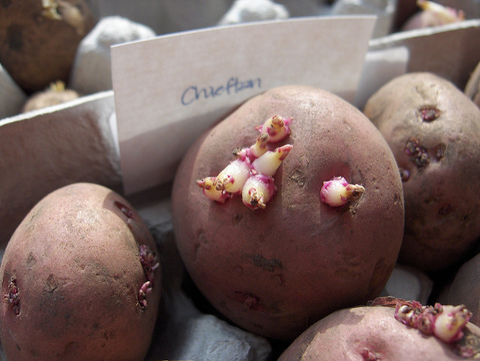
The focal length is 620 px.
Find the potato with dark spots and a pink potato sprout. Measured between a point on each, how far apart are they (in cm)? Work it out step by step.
Potato with dark spots: at (295, 218), depth ≈ 13.5 cm
Pink potato sprout: at (252, 167), depth ≈ 13.7 cm
Difference across the image ≈ 1.5 cm
Depth difference = 13.7 − 13.5 = 0.2 cm
Distance = √(difference across the image² + depth difference²) = √(1.5² + 0.2²) = 1.5 cm
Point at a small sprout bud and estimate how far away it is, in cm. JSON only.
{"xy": [340, 191], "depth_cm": 13.3}
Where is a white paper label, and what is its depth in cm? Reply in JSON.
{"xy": [221, 81], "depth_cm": 17.0}
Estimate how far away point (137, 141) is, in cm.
16.6
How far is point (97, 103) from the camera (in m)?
0.170
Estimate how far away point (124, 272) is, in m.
0.140
